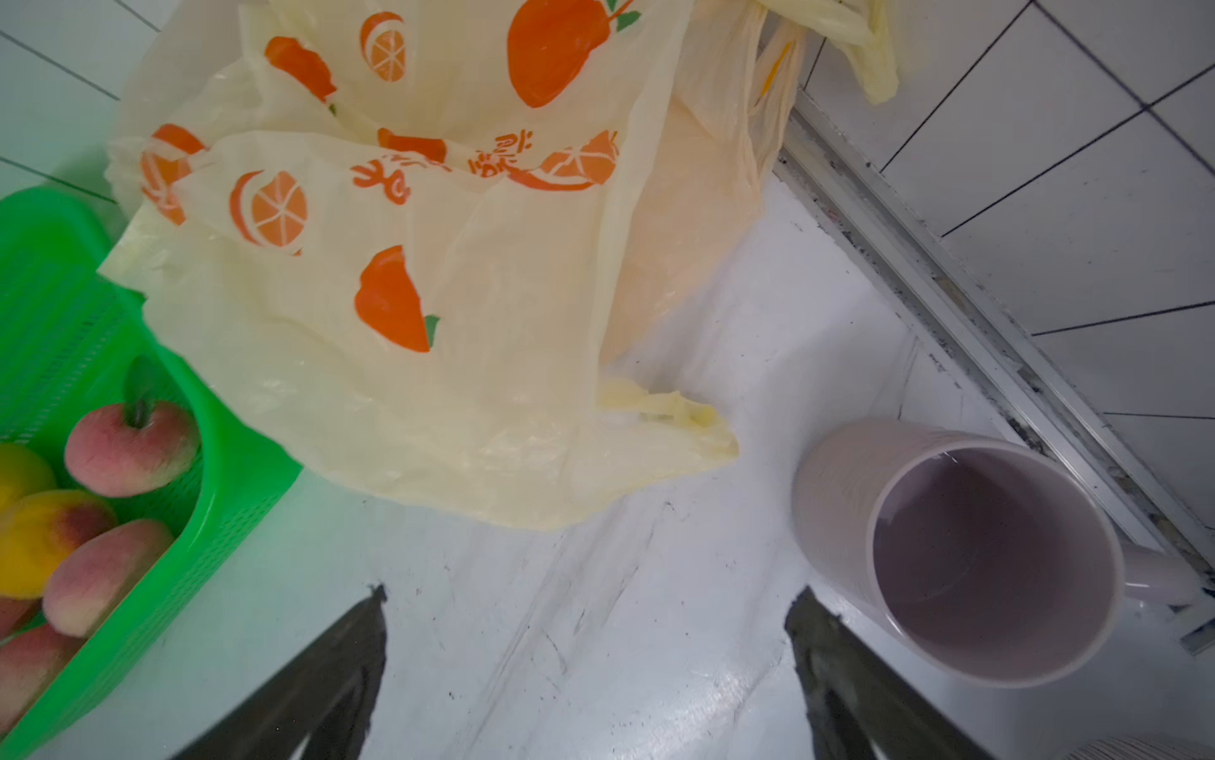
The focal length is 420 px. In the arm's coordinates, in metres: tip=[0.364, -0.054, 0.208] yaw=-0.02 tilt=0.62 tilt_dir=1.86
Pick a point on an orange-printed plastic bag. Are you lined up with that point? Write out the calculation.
Orange-printed plastic bag: pixel (459, 368)
Going straight down, the gripper lands at: (653, 501)
Offset right in the picture ≈ -0.067 m
Offset up in the picture ≈ 0.063 m
Picture right, in the arm's axes = (cos(yaw), sin(yaw)) = (cos(-0.02), sin(-0.02)) = (1.000, -0.020)
Picture up, in the arm's axes = (-sin(yaw), cos(yaw)) = (0.020, 1.000)
Move = offset right * picture right + offset up * picture up = -0.067 * (1.000, -0.020) + 0.063 * (0.020, 1.000) = (-0.066, 0.064) m
Target = tip + move = (0.364, -0.054) + (-0.066, 0.064) = (0.298, 0.010) m
Distance to move = sqrt((-0.066)^2 + 0.064^2) = 0.092 m
Lined up (within 0.02 m)? 0.092 >= 0.02, so no
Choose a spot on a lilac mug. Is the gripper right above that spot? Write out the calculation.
Lilac mug: pixel (842, 500)
Going straight down, the gripper lands at: (653, 501)
Offset right in the picture ≈ 0.093 m
Offset up in the picture ≈ 0.012 m
Picture right, in the arm's axes = (cos(yaw), sin(yaw)) = (cos(-0.02), sin(-0.02)) = (1.000, -0.020)
Picture up, in the arm's axes = (-sin(yaw), cos(yaw)) = (0.020, 1.000)
Move = offset right * picture right + offset up * picture up = 0.093 * (1.000, -0.020) + 0.012 * (0.020, 1.000) = (0.093, 0.010) m
Target = tip + move = (0.364, -0.054) + (0.093, 0.010) = (0.457, -0.044) m
Distance to move = sqrt(0.093^2 + 0.010^2) = 0.094 m
Lined up (within 0.02 m)? 0.094 >= 0.02, so no
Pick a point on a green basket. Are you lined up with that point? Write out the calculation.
Green basket: pixel (223, 500)
Going straight down, the gripper lands at: (653, 501)
Offset right in the picture ≈ -0.236 m
Offset up in the picture ≈ 0.002 m
Picture right, in the arm's axes = (cos(yaw), sin(yaw)) = (cos(-0.02), sin(-0.02)) = (1.000, -0.020)
Picture up, in the arm's axes = (-sin(yaw), cos(yaw)) = (0.020, 1.000)
Move = offset right * picture right + offset up * picture up = -0.236 * (1.000, -0.020) + 0.002 * (0.020, 1.000) = (-0.236, 0.007) m
Target = tip + move = (0.364, -0.054) + (-0.236, 0.007) = (0.128, -0.047) m
Distance to move = sqrt((-0.236)^2 + 0.007^2) = 0.236 m
Lined up (within 0.02 m)? 0.236 >= 0.02, so no
